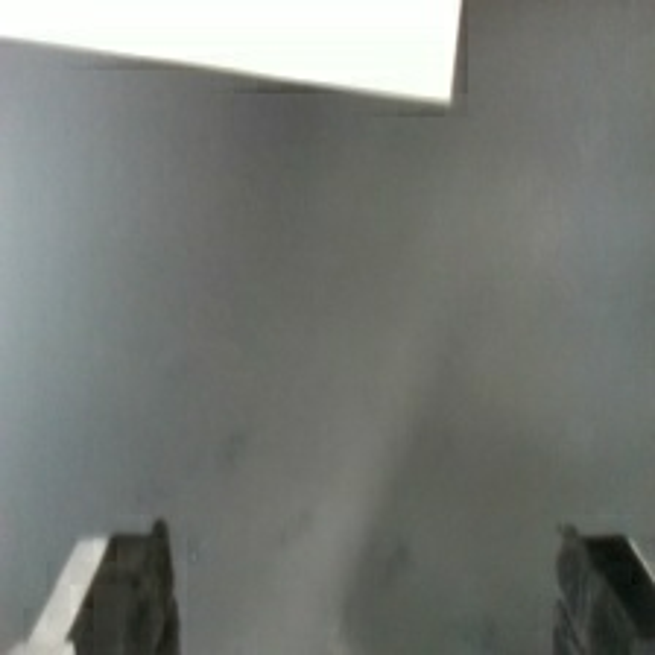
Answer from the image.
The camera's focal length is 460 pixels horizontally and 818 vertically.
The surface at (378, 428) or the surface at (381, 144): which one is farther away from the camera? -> The surface at (378, 428)
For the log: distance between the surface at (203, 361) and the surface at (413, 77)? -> ~9.1 centimetres
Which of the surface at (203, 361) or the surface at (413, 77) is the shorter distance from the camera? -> The surface at (413, 77)
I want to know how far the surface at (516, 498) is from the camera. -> ~17.9 centimetres
